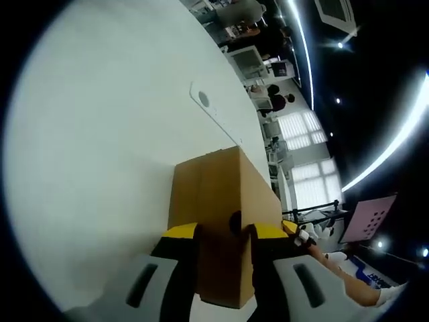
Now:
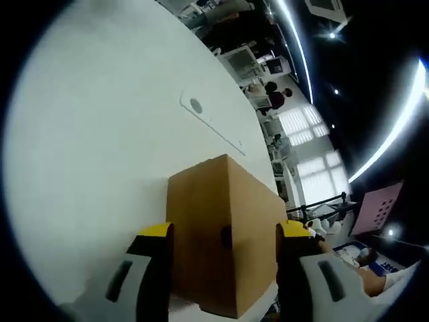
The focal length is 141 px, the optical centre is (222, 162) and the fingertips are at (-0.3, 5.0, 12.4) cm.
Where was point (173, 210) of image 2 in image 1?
[179, 200]
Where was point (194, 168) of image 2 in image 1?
[203, 157]
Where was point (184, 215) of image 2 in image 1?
[191, 204]
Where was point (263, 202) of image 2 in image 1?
[265, 198]
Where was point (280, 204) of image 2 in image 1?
[277, 204]
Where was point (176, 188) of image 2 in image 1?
[184, 177]
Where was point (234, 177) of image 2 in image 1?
[244, 169]
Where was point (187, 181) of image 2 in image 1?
[196, 170]
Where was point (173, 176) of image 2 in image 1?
[180, 164]
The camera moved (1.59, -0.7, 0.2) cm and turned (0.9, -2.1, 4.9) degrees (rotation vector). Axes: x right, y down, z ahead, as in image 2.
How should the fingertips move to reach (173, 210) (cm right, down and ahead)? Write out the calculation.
Match in image 1: (179, 200)
Lens distortion: too large to triangulate
Estimated depth ≈ 14.6 cm
Right of the camera ≈ -5.6 cm
Down from the camera ≈ 5.5 cm
From the fingertips = (right, down, depth) − fingertips = (-5.6, 5.5, 14.6) − (-0.3, 5.0, 12.4) = (-5.3, 0.5, 2.2) cm
Would closing now pinch that exact spot? no
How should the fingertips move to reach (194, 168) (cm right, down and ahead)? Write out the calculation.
Match in image 1: (203, 157)
Lens distortion: small
With the camera's turn undone = (203, 157) rotated by (-0.9, 2.1, -4.9) degrees = (208, 161)
Disparity in x = 208 − 194 = 14 px
Pixels from centre = 208 − 222 = -14 px
Depth = (focal length × move right − pixels from centre × move ahead) / disparity = (141 × 1.59 − (-14) × 0.2) / 14 = (224.19 − (-2.8)) / 14 = 226.99 / 14 = 16.2 cm
Right of the camera ≈ -3.4 cm
Down from the camera ≈ 0.7 cm
From the fingertips = (right, down, depth) − fingertips = (-3.4, 0.7, 16.2) − (-0.3, 5.0, 12.4) = (-3.1, -4.3, 3.8) cm
Would closing now pinch that exact spot? no
